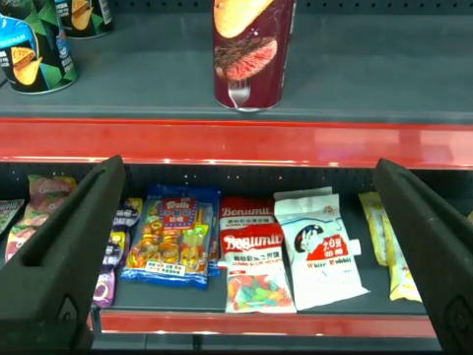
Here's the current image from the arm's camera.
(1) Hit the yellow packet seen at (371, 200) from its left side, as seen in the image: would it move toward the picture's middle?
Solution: no
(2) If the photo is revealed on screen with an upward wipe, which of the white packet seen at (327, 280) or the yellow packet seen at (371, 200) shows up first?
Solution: the white packet
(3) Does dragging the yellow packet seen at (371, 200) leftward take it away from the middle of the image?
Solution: no
